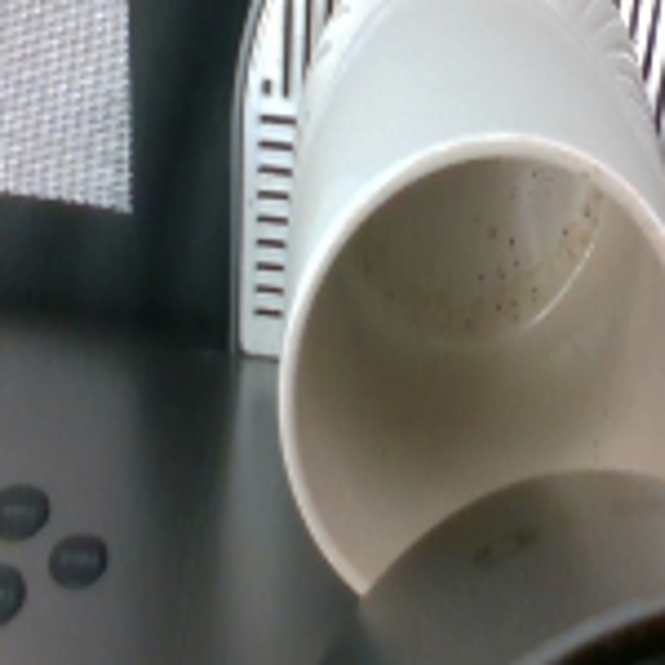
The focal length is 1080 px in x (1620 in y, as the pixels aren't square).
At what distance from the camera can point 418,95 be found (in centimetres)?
23.9

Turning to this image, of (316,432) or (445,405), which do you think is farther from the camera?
(445,405)

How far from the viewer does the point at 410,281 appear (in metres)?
0.326

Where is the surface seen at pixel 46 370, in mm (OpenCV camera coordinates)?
(-88, 8, 342)

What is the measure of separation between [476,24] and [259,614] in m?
0.114

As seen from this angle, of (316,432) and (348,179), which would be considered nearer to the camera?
(348,179)

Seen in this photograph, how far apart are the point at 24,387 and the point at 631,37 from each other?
0.629ft

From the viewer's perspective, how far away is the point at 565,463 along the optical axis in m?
0.291

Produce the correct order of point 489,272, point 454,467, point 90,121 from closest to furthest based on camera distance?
point 454,467 < point 489,272 < point 90,121

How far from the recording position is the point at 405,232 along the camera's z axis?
0.322 metres

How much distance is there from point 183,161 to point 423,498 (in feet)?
0.367

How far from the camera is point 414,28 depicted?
263mm

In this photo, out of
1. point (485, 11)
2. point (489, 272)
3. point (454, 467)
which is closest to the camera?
point (485, 11)

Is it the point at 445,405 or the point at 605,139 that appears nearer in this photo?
the point at 605,139

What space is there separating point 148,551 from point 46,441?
46 millimetres

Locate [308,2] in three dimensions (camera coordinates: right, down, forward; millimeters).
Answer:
(-7, -62, 302)

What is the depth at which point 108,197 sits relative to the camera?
355mm

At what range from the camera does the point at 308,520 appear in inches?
10.11

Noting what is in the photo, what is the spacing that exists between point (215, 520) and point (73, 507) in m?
0.039

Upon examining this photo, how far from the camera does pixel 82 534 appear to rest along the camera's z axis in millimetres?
298

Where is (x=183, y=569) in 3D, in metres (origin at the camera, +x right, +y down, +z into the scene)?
(-0.039, 0.042, 0.292)

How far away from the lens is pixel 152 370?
34.4 cm
